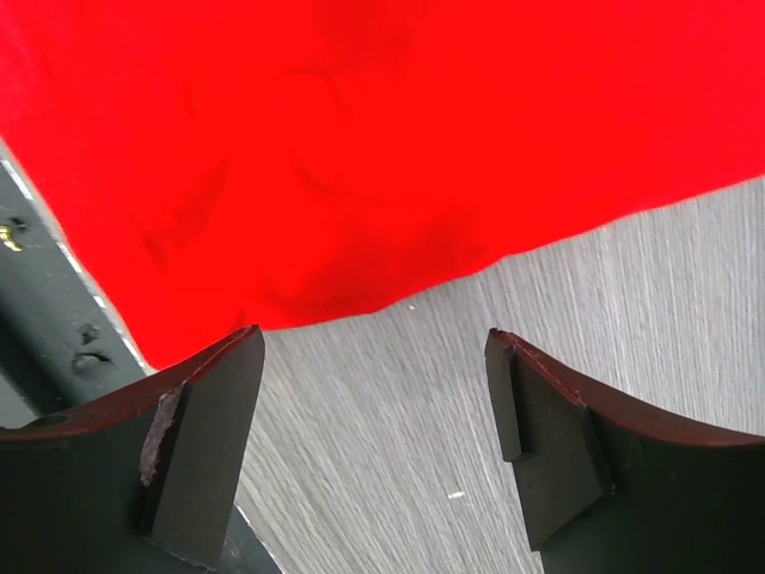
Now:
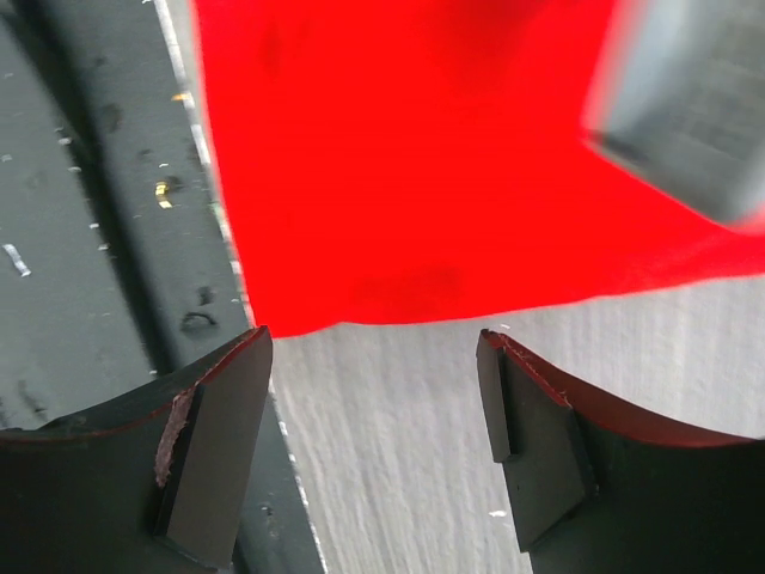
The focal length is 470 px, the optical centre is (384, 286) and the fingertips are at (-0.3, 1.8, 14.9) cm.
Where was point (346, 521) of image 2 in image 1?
[296, 531]
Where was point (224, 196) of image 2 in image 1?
[61, 229]
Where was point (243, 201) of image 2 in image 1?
[87, 230]
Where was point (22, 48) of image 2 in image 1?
out of view
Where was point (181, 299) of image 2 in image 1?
[64, 342]
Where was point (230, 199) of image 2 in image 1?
[67, 232]
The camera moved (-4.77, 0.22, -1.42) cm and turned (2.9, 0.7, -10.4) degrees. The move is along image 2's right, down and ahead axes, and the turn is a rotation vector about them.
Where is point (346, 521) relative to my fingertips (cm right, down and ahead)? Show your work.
In image 1: (296, 531)
Lens distortion: small
With the camera's turn undone = (296, 531) rotated by (-2.9, -0.7, 10.4) degrees = (241, 541)
Shift in x = 241 - 346 = -105 px
Pixels from centre = 241 - 384 = -143 px
Depth = (focal length × move right - pixels from centre × move ahead) / shift = (470 × (-4.77) - (-143) × (-1.42)) / (-105) = (-2241.9 - 203.06) / (-105) = -2444.96 / (-105) = 23.3 cm
Right of the camera = (x - centre x) × depth / focal length = (346 - 384) × 23.3 / 470 = -1.9 cm
Down from the camera = (y - centre y) × depth / focal length = (521 - 286) × 23.3 / 470 = 11.7 cm
From the fingertips = (right, down, depth) - fingertips = (-1.9, 11.7, 23.3) - (-0.3, 1.8, 14.9) = (-1.6, 9.9, 8.4) cm
Between the fingers? no
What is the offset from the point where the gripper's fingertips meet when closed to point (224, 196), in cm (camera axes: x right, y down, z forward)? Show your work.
In image 1: (61, 229)
Lens distortion: small
With the camera's turn undone = (61, 229) rotated by (-2.9, -0.7, 10.4) degrees = (69, 195)
Shift in x = 69 - 224 = -155 px
Pixels from centre = 69 - 384 = -315 px
Depth = (focal length × move right - pixels from centre × move ahead) / shift = (470 × (-4.77) - (-315) × (-1.42)) / (-155) = (-2241.9 - 447.3) / (-155) = -2689.2 / (-155) = 17.3 cm
Right of the camera = (x - centre x) × depth / focal length = (224 - 384) × 17.3 / 470 = -5.9 cm
Down from the camera = (y - centre y) × depth / focal length = (196 - 286) × 17.3 / 470 = -3.3 cm
From the fingertips = (right, down, depth) - fingertips = (-5.9, -3.3, 17.3) - (-0.3, 1.8, 14.9) = (-5.6, -5.1, 2.4) cm
Between the fingers? no
